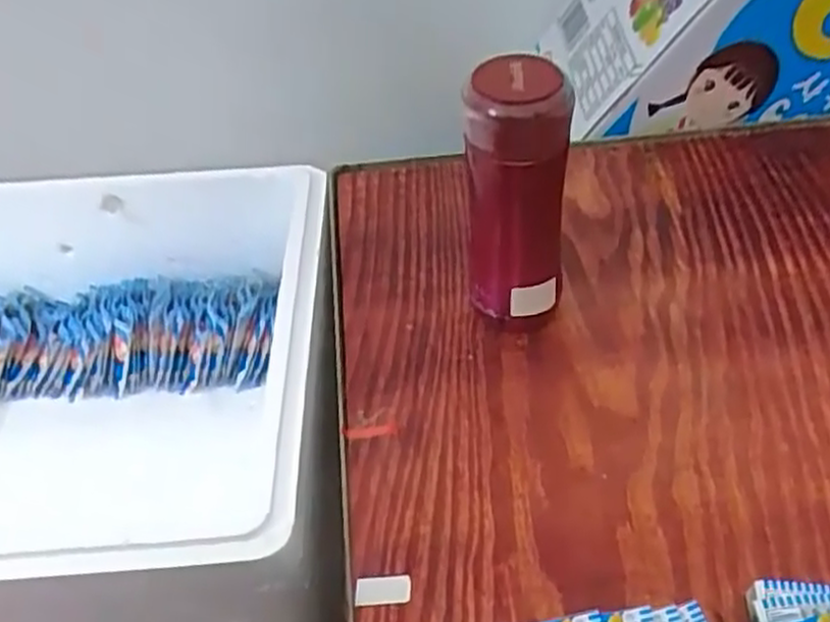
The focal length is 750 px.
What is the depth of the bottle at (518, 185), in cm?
52.1
